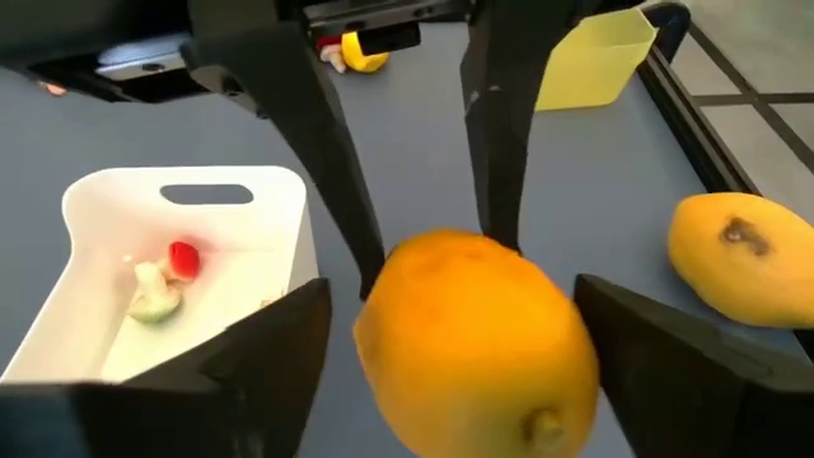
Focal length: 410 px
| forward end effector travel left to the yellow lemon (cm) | 11 |
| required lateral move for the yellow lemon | right |
